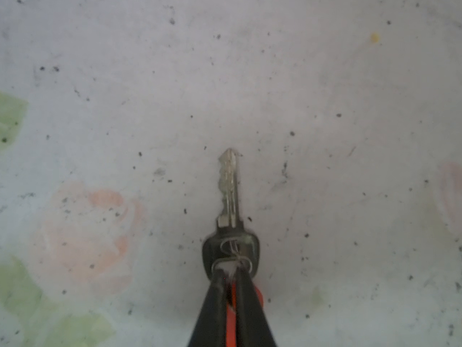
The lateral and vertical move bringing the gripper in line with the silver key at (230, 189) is 0.1 centimeters right and 2.4 centimeters up.
